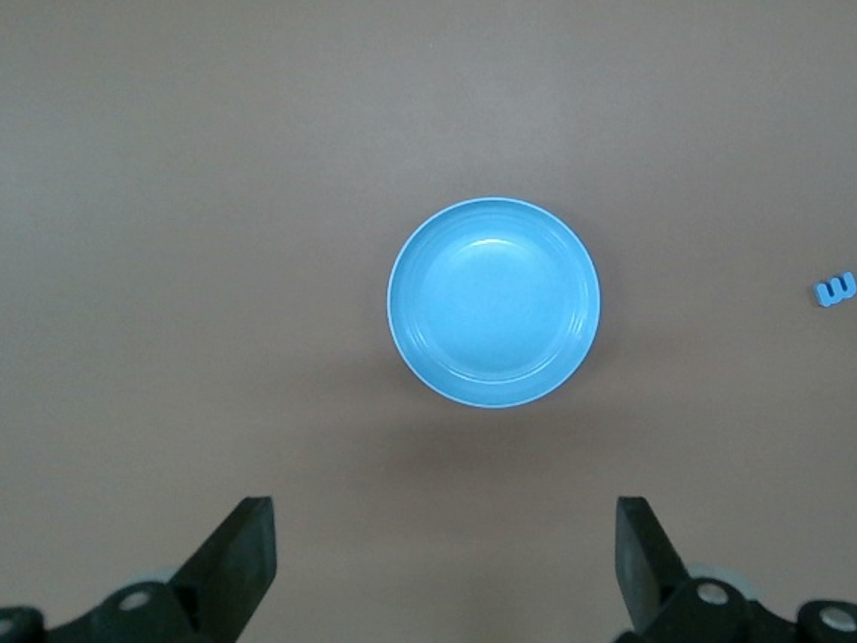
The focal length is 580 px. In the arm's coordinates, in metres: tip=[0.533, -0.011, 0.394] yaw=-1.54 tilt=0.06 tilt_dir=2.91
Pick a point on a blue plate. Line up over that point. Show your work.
Blue plate: pixel (494, 283)
Spot straight below the gripper: (479, 295)
Gap right in the picture ≈ 0.015 m
Gap up in the picture ≈ 0.012 m
Picture right, in the arm's axes = (cos(yaw), sin(yaw)) = (cos(-1.54), sin(-1.54)) = (0.031, -1.000)
Picture up, in the arm's axes = (-sin(yaw), cos(yaw)) = (1.000, 0.031)
Move = gap right * picture right + gap up * picture up = 0.015 * (0.031, -1.000) + 0.012 * (1.000, 0.031) = (0.012, -0.015) m
Goal = tip + move = (0.533, -0.011) + (0.012, -0.015) = (0.545, -0.026) m
Length of the move = sqrt(0.012^2 + (-0.015)^2) = 0.019 m
Lined up already (within 0.02 m)? 0.019 < 0.02, so yes
